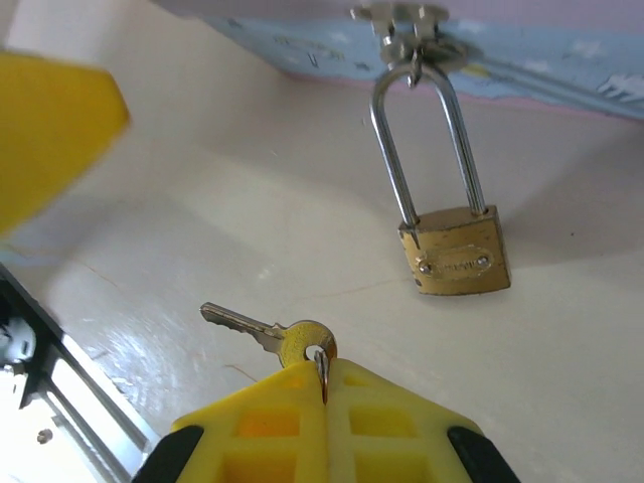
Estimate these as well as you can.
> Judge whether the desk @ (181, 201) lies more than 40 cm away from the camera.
No
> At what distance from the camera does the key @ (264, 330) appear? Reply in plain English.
The key @ (264, 330) sits 10 cm from the camera.
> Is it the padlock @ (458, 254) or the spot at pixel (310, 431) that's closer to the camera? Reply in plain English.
Of the padlock @ (458, 254) and the spot at pixel (310, 431), the one in front from the camera's view is the spot at pixel (310, 431).
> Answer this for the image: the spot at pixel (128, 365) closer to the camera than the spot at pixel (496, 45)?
No
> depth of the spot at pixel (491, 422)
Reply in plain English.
The spot at pixel (491, 422) has a depth from the camera of 13 cm.
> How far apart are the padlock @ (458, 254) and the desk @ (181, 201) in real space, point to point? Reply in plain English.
distance from the padlock @ (458, 254) to the desk @ (181, 201) is roughly 15 cm
